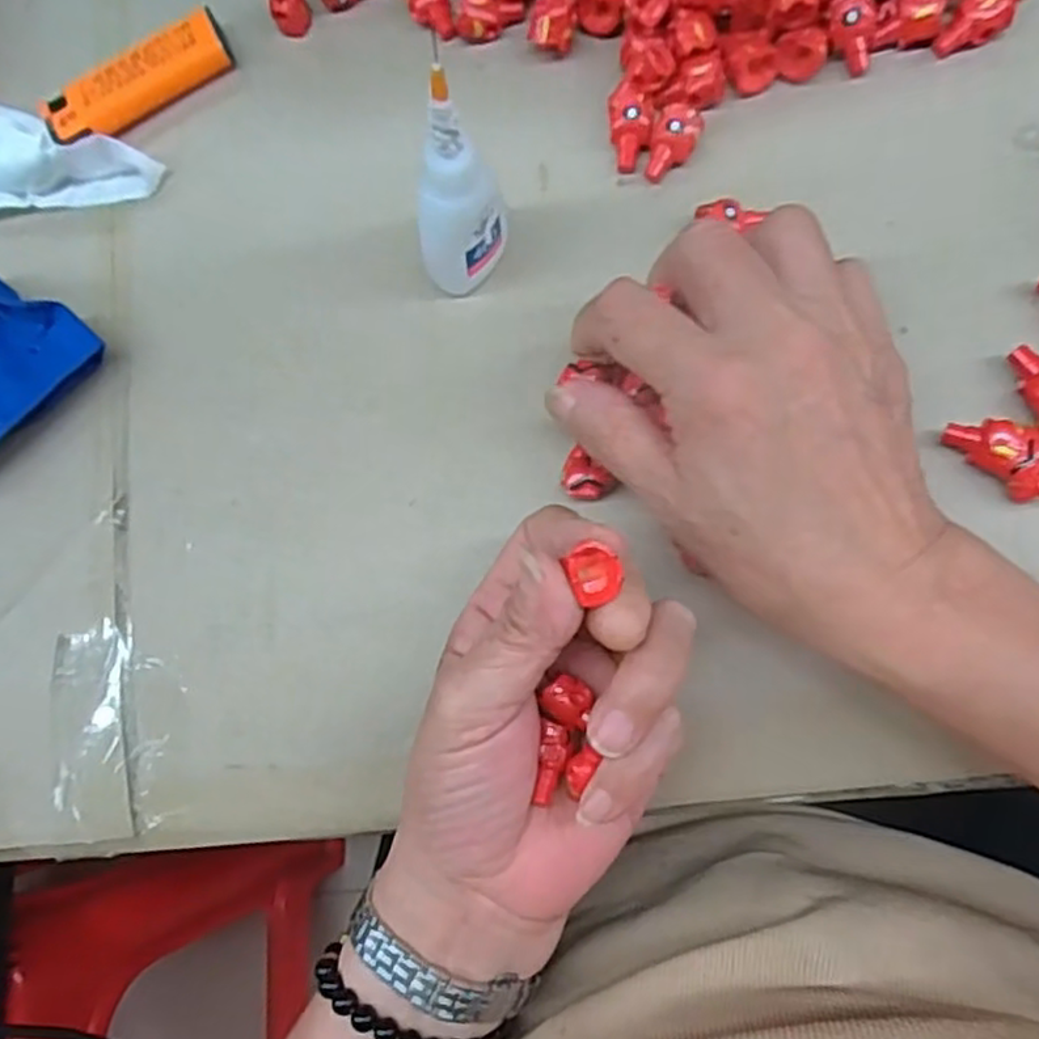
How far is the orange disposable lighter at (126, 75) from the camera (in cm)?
33.5
